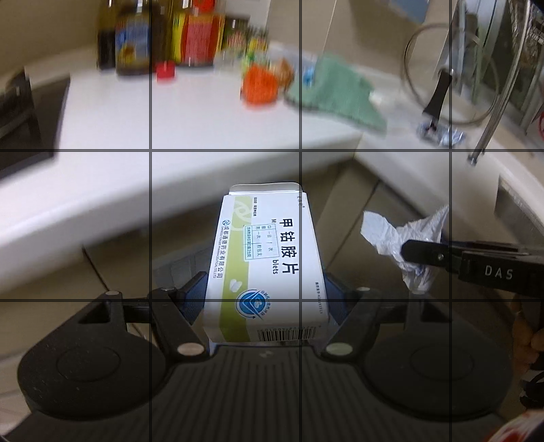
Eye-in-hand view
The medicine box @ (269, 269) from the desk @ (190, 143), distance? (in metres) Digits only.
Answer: 0.161
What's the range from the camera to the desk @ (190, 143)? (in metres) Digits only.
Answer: 0.242
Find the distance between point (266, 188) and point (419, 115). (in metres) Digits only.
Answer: 0.634
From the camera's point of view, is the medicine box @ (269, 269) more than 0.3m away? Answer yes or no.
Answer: no
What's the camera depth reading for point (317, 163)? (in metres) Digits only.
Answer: 0.319
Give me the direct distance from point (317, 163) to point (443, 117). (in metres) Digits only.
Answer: 0.681
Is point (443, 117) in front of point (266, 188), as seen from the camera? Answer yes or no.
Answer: no
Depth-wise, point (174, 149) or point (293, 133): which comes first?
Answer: point (174, 149)
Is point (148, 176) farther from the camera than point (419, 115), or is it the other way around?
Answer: point (419, 115)
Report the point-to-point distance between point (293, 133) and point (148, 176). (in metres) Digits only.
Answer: 0.178
